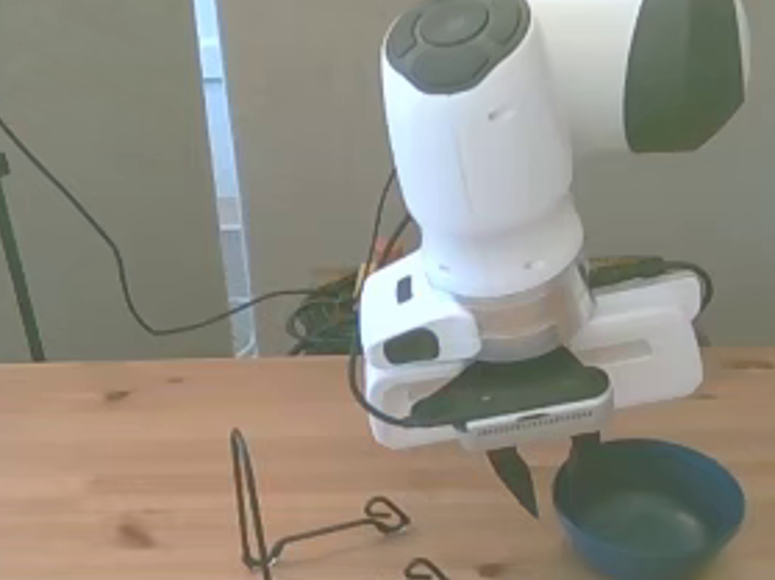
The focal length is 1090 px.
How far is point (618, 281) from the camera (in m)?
0.600
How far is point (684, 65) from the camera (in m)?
0.534
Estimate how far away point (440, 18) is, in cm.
50.5
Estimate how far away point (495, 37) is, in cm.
48.8
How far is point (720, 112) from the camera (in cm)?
55.8
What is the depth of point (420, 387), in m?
0.644
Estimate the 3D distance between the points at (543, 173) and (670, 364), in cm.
16.4
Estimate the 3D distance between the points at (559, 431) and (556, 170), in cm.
19.7
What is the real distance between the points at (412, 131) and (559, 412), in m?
0.217
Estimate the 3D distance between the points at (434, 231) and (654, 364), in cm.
16.6
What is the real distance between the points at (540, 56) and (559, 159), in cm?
5.1
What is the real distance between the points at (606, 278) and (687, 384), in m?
0.088
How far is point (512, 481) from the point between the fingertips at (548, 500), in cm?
4.4
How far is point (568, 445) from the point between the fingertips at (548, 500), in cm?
6.7
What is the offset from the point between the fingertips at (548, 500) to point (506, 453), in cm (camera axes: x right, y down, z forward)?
-3.5, -3.3, -4.9
